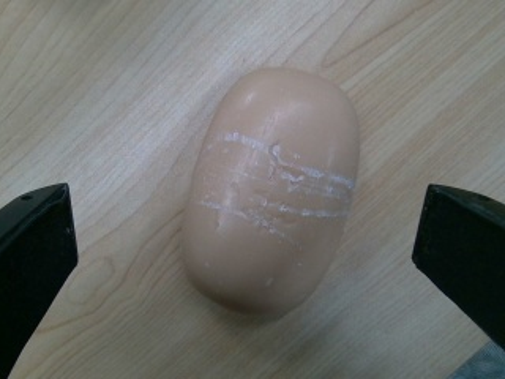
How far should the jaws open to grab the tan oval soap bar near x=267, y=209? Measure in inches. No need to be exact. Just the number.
2
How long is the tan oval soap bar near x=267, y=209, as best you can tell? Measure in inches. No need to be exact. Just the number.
4
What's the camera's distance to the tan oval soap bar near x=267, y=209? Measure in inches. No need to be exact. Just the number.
5
